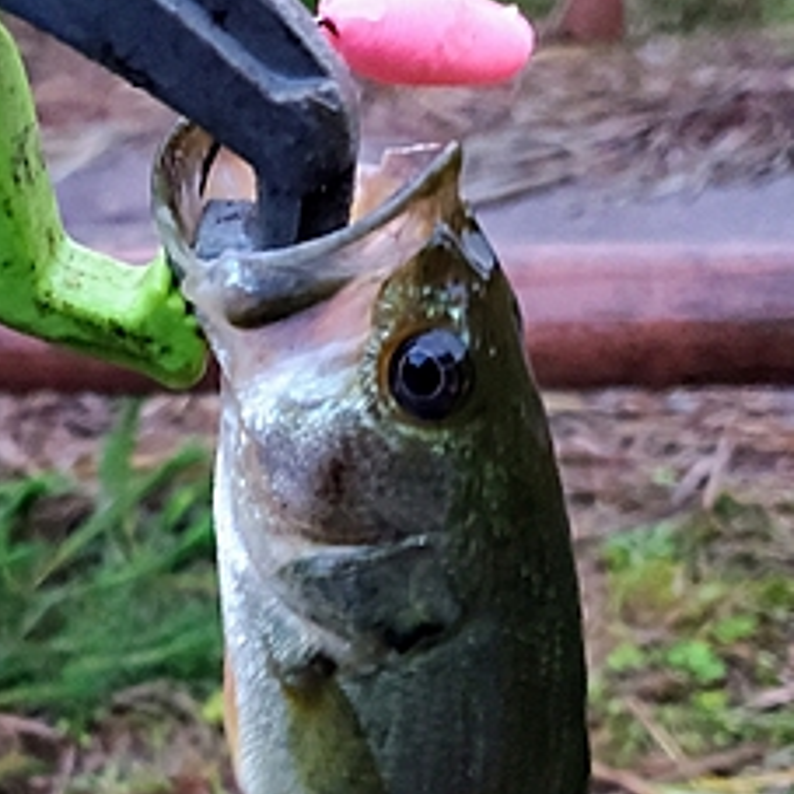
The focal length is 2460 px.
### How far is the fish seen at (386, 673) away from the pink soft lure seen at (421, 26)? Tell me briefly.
Just about 14.8 centimeters.

